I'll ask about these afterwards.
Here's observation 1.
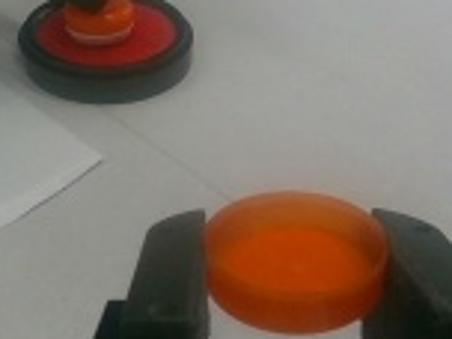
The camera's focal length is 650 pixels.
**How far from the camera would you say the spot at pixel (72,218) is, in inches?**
Around 7.9 inches.

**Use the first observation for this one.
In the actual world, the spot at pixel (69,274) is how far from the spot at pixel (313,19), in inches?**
Around 7.2 inches.

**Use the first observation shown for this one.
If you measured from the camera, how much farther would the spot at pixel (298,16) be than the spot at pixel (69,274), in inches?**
Around 5.0 inches.

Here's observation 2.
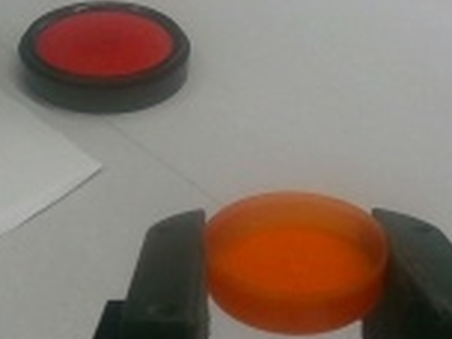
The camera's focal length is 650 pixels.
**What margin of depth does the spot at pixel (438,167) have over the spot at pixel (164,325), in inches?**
Around 6.7 inches.

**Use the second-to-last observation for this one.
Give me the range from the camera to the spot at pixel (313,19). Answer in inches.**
Around 12.2 inches.

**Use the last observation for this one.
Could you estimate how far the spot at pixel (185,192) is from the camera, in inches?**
Around 8.7 inches.

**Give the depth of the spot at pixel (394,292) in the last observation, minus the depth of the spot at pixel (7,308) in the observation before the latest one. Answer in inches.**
-3.5 inches.

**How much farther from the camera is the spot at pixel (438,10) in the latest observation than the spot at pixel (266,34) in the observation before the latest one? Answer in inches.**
1.9 inches.

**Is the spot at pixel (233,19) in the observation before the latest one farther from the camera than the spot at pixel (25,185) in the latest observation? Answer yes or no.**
Yes.

